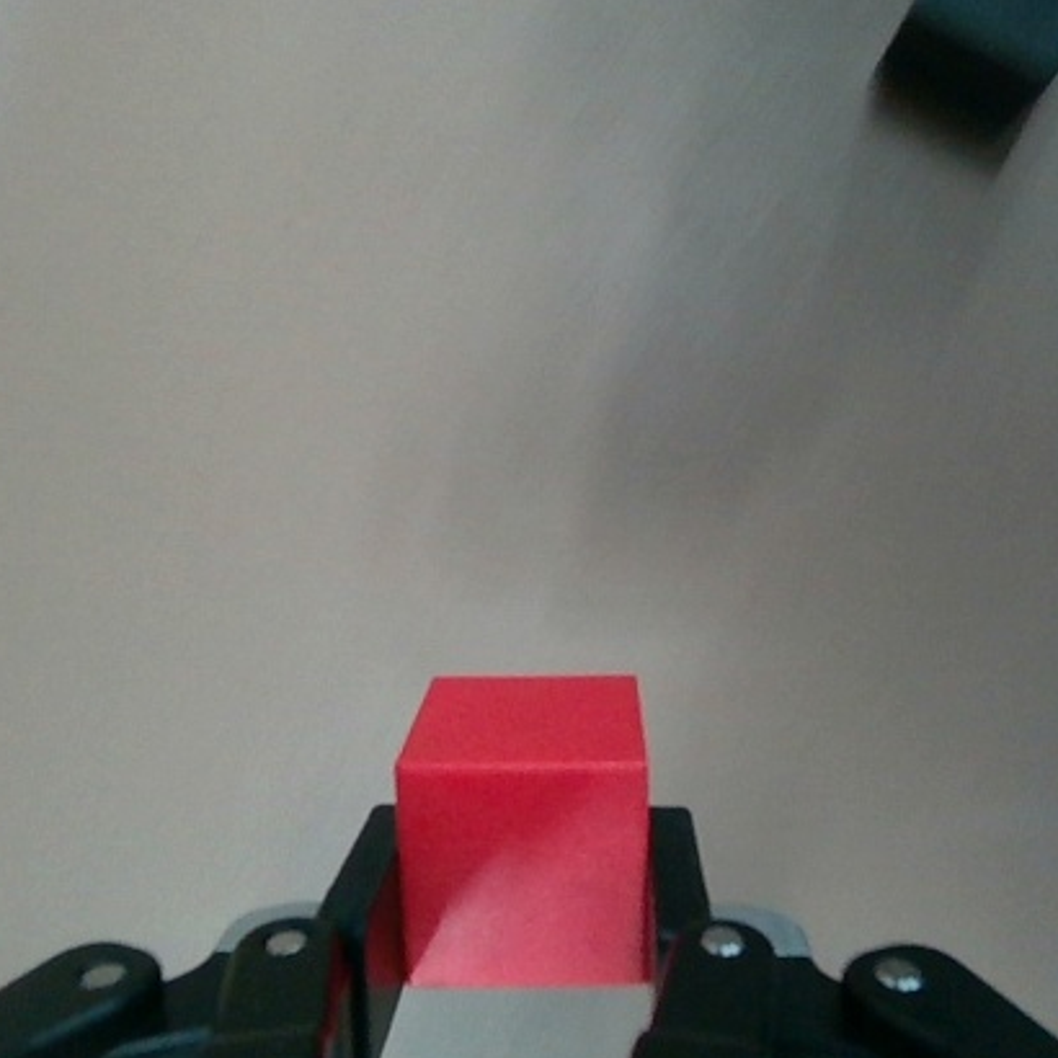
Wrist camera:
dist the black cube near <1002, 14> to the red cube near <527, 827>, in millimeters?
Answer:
Approximately 206mm.
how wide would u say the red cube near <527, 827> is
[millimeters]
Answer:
My estimate is 35mm.
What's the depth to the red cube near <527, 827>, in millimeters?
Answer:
Roughly 136mm.
